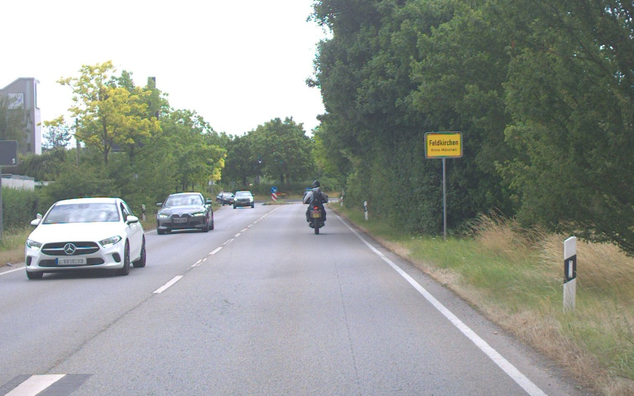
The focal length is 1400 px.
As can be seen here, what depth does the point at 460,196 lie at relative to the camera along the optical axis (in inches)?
1511

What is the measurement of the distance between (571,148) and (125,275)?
8831mm

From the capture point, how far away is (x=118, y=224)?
84.3 ft

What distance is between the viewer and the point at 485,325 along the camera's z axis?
15.2 meters

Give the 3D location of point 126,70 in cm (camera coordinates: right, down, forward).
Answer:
(-827, -547, 6077)

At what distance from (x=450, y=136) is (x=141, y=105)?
2553 centimetres

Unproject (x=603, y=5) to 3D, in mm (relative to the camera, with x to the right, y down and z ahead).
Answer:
(3650, -2439, 17881)

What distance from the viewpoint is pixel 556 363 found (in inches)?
470

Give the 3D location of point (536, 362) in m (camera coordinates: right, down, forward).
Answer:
(1.90, 1.41, 12.14)

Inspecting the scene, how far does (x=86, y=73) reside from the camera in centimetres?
6057

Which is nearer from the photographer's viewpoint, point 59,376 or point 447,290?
point 59,376

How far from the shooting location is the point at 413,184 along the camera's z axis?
146 ft

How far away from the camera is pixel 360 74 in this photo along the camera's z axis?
4172 cm

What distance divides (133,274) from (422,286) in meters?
5.92

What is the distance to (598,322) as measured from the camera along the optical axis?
45.9 feet

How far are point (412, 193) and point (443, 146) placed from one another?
888 cm

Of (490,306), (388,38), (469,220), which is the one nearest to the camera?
(490,306)

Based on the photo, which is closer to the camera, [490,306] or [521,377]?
[521,377]

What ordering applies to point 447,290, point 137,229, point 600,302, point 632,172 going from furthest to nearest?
point 137,229, point 447,290, point 632,172, point 600,302

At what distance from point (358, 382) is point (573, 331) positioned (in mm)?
2967

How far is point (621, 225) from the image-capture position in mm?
19418

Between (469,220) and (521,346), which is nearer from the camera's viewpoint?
(521,346)

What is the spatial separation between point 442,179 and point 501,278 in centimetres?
1735
